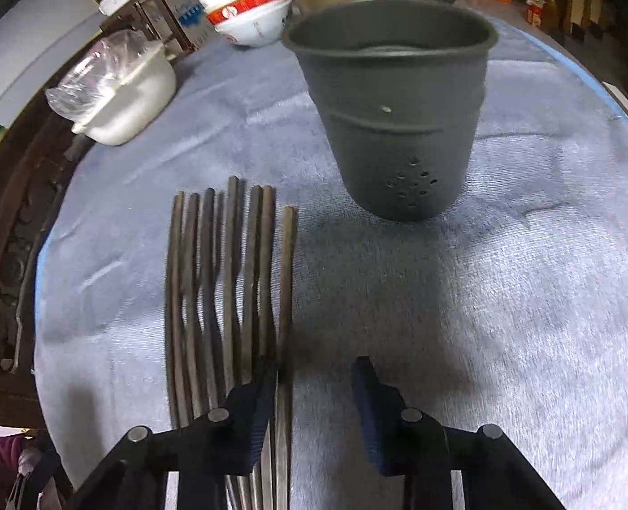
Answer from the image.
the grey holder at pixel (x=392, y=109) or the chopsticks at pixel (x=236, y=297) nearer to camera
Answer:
grey holder
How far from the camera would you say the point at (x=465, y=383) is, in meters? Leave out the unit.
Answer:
0.107
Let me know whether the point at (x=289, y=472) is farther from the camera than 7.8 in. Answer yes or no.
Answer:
no
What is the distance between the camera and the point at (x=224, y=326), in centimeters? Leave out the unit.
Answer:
14.8
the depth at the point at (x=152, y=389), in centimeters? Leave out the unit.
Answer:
15.1
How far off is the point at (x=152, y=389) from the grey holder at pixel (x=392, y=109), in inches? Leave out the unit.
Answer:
8.2
